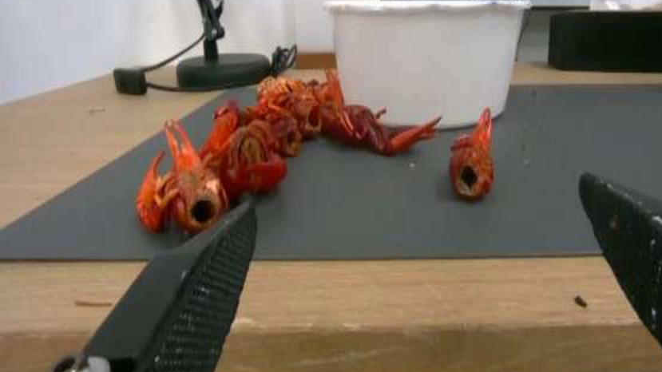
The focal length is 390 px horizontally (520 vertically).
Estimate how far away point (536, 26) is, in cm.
252.1
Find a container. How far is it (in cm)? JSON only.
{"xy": [424, 61], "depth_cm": 35.2}
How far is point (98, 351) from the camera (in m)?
0.067
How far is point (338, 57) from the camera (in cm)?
40.5
